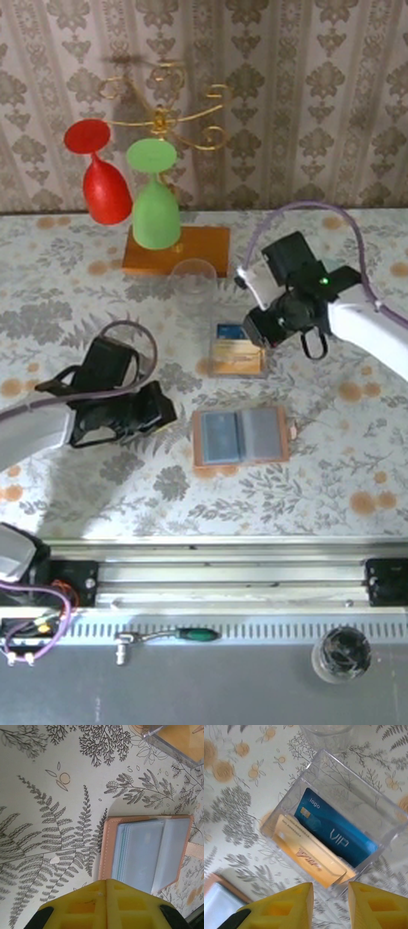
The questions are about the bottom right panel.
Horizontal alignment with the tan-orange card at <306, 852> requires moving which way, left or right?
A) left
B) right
A) left
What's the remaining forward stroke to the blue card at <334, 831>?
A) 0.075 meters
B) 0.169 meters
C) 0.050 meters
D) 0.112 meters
A) 0.075 meters
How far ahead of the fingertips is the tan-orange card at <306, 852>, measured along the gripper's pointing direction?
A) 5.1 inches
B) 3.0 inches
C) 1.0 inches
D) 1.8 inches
B) 3.0 inches
